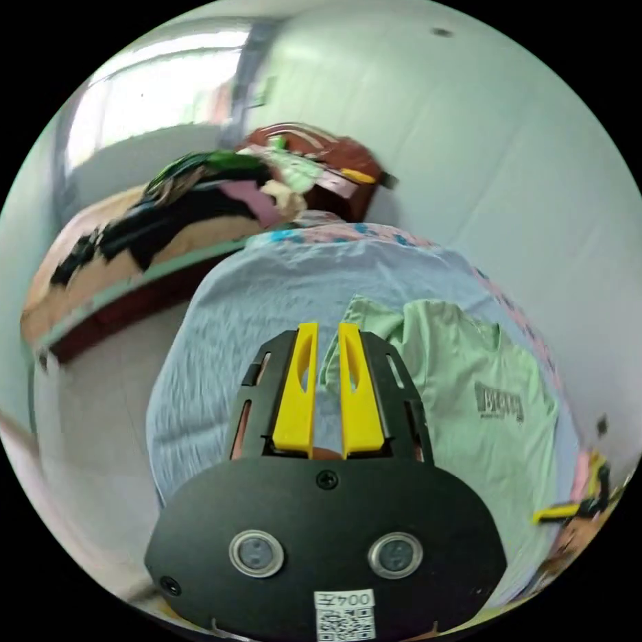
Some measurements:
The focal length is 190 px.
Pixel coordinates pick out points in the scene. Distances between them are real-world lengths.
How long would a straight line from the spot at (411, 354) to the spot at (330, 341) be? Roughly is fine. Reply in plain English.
The real-world distance between the spot at (411, 354) and the spot at (330, 341) is approximately 169 mm.
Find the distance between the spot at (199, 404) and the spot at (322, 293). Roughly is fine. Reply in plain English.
Straight-line distance, the spot at (199, 404) to the spot at (322, 293): 319 mm.
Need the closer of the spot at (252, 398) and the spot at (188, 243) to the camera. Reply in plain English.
Of the spot at (252, 398) and the spot at (188, 243), the camera is closer to the spot at (252, 398).
